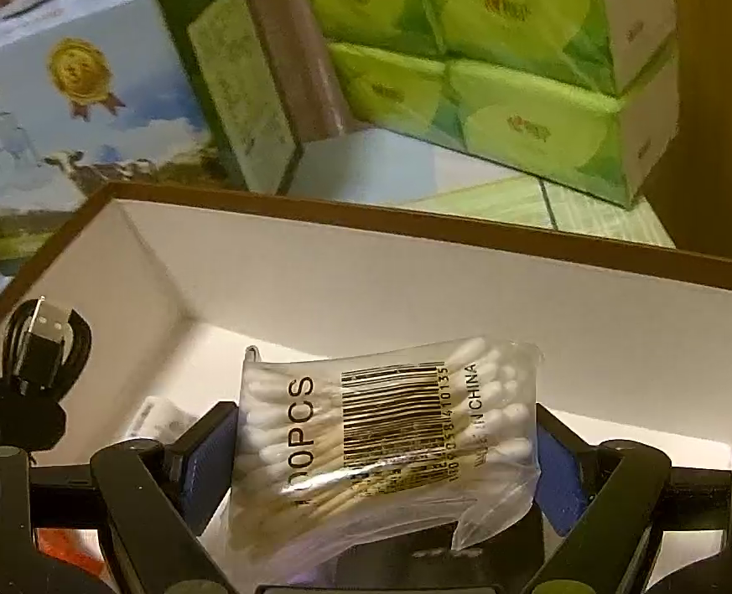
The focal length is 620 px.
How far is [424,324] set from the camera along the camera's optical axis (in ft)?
0.95

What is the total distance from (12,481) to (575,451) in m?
0.09

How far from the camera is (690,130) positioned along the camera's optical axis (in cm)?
53.8

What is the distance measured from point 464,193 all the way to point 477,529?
33.2 centimetres

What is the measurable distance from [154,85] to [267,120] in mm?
112

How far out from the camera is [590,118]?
341 mm

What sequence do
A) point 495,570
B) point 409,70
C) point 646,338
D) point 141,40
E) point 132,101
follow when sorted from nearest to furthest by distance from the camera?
1. point 495,570
2. point 646,338
3. point 141,40
4. point 132,101
5. point 409,70

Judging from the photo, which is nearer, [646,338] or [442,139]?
[646,338]

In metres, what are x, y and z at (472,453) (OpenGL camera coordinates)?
(0.021, -0.031, -0.120)

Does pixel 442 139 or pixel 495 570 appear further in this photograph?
pixel 442 139

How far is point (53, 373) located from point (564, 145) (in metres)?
0.32

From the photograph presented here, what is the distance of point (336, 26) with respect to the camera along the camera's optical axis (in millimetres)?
453

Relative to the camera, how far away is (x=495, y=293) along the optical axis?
0.25 meters

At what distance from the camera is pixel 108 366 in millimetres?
351

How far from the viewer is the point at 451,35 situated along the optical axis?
380 mm

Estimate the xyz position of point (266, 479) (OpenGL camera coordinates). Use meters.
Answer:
(-0.020, -0.037, -0.121)

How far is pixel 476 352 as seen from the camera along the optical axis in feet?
0.43

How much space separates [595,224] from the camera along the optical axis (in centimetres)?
37.7

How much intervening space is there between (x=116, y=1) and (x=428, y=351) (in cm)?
29.1

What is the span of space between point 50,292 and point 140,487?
0.26 metres

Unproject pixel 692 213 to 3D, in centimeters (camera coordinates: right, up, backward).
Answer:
(35.3, 8.8, -61.1)

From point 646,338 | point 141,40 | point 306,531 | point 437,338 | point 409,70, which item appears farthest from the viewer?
point 409,70

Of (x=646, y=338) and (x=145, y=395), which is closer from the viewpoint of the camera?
(x=646, y=338)
